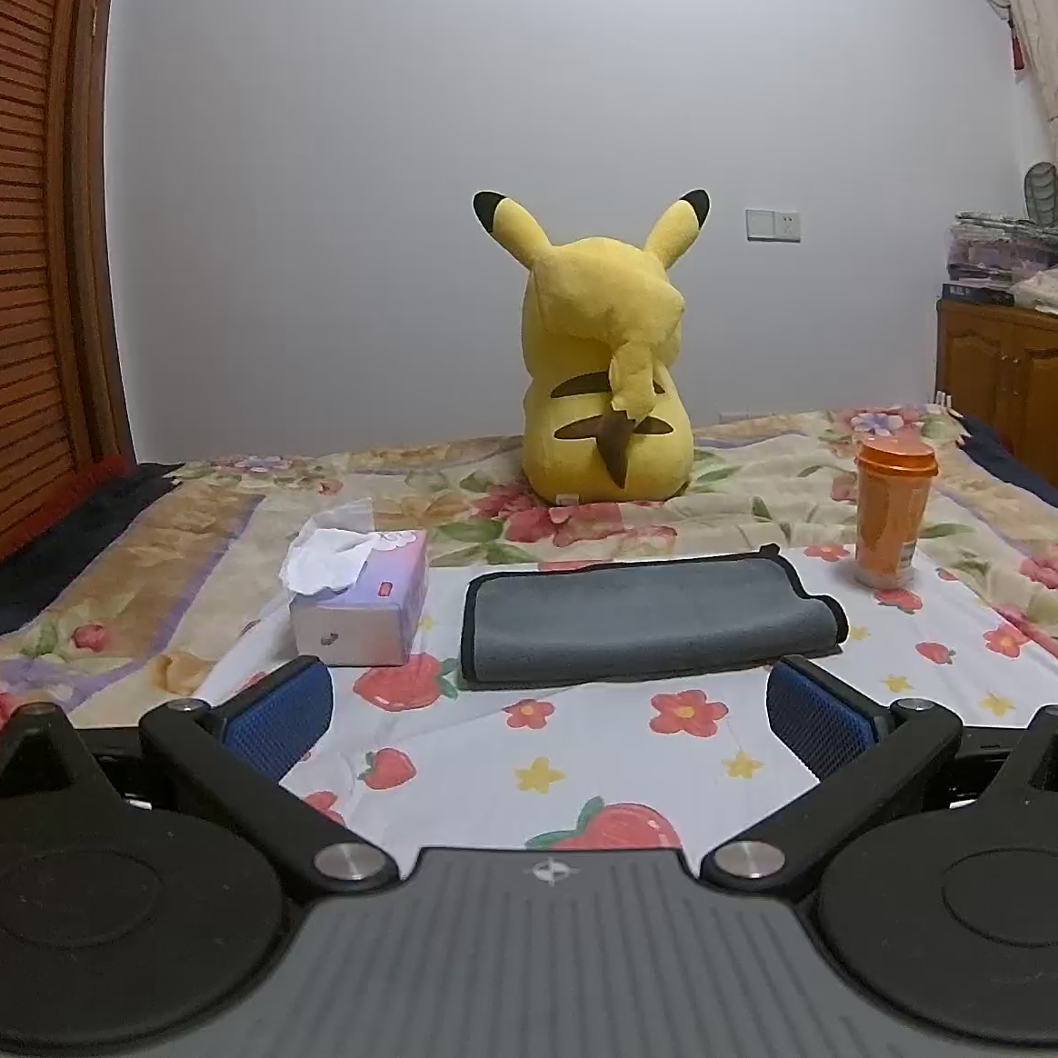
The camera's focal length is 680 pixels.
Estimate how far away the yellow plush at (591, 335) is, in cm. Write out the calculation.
Real size ≈ 34.9 cm
Edge pixels: (591, 237), (593, 500)
Apparent size = √((593 - 591)² + (500 - 237)²) = 263 px
Depth = focal length × real size / apparent size = 680 × 34.9 / 263 = 90.2 cm
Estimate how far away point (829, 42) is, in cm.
157.2
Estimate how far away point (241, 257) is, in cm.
167.6
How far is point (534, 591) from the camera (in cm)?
60.6
